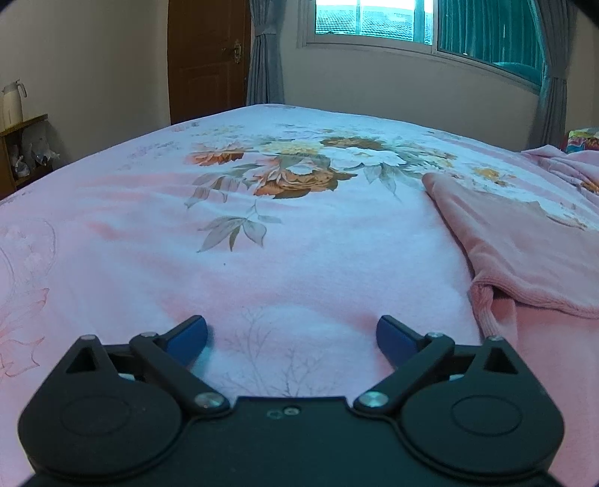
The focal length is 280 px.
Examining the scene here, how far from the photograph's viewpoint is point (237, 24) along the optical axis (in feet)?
4.706

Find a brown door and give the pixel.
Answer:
(208, 56)

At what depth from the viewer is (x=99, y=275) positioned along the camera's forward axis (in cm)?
16.6

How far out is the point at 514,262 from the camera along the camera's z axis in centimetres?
16.5

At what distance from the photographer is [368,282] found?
166mm

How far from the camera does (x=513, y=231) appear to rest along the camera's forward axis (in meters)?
0.214

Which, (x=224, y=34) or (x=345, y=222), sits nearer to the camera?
(x=345, y=222)

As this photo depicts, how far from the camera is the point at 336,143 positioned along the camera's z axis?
477 millimetres

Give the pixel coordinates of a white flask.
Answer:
[11, 100]

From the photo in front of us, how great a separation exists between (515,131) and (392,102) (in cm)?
82.1

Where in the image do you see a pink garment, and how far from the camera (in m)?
[524, 247], 0.195 m

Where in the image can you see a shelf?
[22, 149]

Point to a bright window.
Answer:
(370, 18)

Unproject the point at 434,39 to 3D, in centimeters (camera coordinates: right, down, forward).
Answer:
(87.0, -132.3, 117.7)

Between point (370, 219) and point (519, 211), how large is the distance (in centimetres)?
21.3

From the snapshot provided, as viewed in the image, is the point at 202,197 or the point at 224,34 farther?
the point at 224,34

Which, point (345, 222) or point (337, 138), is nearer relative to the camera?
point (345, 222)

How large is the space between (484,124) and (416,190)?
5.172 feet

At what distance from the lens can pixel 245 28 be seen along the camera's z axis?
143.4cm

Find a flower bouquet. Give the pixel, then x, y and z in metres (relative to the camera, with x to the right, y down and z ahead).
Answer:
(299,168), at (0.007, -0.105, 0.338)

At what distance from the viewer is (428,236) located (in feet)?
0.694

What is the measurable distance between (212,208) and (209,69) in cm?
203.7

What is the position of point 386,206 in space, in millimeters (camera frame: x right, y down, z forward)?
(88, -45, 255)
